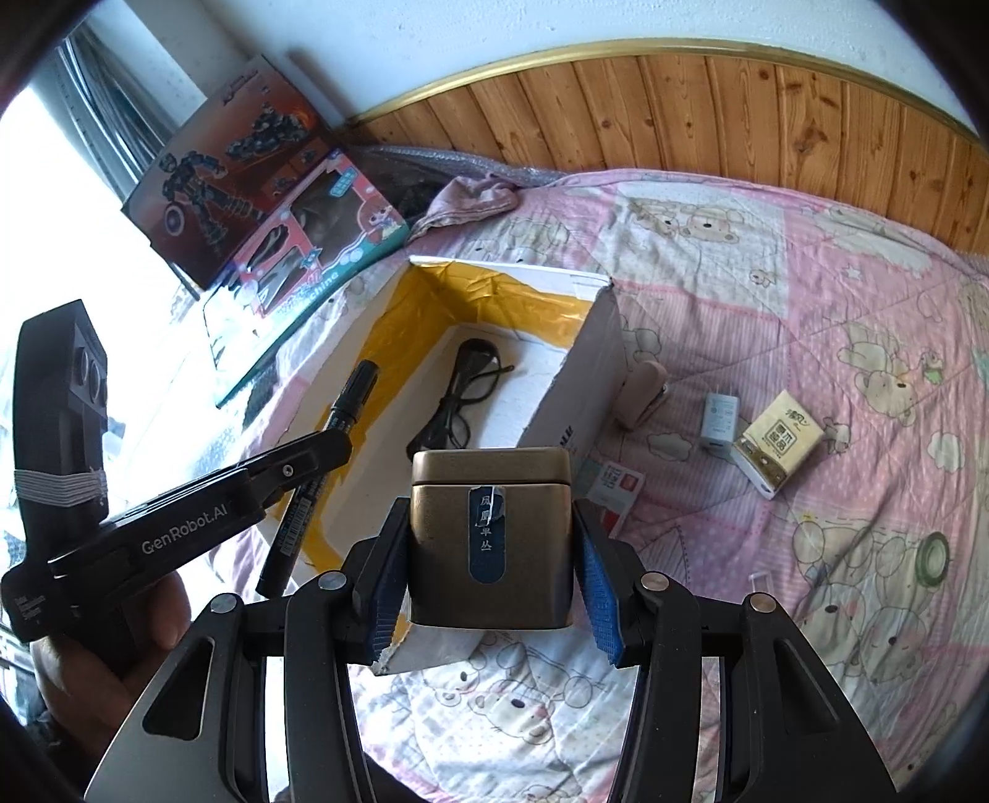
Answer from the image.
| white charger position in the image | (721, 417) |
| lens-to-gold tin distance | 0.101 metres |
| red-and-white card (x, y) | (612, 491) |
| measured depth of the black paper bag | No black paper bag in view |
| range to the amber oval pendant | Not in frame |
